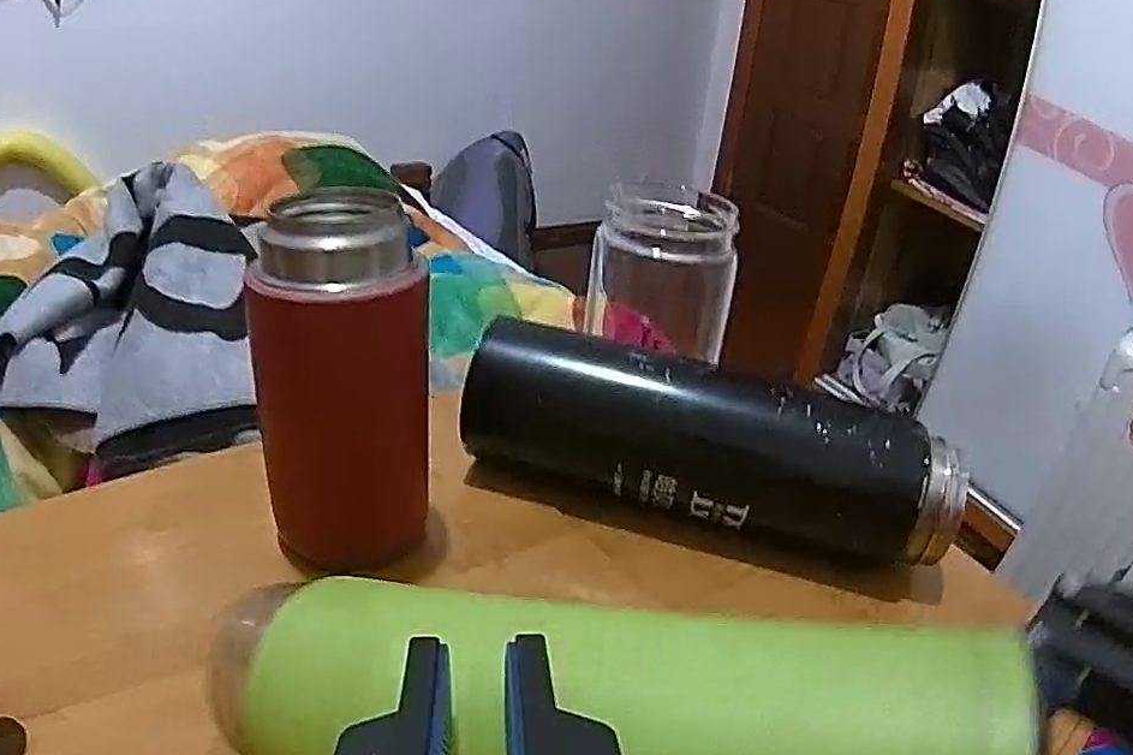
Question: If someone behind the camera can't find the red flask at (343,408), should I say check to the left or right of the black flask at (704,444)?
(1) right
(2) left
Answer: 2

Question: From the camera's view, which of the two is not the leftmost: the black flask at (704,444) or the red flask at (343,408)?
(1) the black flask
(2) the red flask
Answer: 1

